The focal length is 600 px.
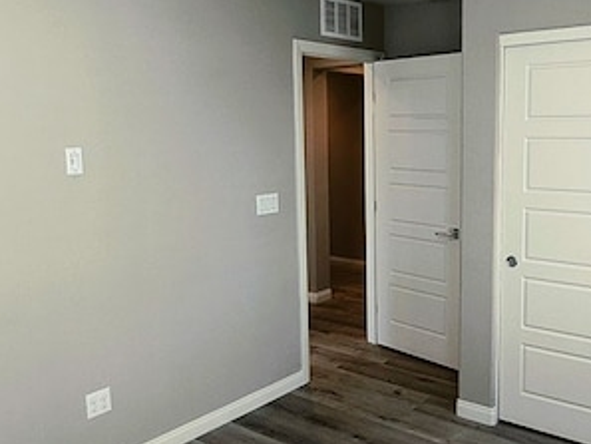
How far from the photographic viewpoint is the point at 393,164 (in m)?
4.14

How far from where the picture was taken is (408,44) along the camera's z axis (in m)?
4.24

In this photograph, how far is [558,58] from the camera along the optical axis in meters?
2.75

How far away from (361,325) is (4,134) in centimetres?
321

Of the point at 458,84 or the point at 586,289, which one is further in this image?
the point at 458,84

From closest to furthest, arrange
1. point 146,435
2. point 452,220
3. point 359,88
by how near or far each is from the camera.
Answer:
point 146,435, point 452,220, point 359,88

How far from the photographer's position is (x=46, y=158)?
268 cm

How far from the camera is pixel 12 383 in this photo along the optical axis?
2692 mm

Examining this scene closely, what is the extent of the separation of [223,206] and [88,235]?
0.76 m

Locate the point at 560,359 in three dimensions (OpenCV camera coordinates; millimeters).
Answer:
(1375, 707, 2977)

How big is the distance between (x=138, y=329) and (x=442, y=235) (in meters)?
1.97

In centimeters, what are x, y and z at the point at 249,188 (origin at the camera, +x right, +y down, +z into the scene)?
(-24, -20, 349)

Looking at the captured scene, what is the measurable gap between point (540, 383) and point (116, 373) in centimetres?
212

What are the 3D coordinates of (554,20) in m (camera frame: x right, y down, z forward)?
(1.26, -0.98, 2.70)

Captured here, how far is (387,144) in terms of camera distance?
164 inches

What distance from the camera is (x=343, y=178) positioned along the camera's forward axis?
22.8 ft

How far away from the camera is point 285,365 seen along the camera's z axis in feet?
12.5

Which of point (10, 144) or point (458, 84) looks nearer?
point (10, 144)

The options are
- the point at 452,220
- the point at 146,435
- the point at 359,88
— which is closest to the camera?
the point at 146,435

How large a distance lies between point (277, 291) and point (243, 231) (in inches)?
18.5

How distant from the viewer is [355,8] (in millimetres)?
4018

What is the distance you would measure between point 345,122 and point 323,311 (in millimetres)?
2430

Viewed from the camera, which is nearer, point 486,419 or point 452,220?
point 486,419
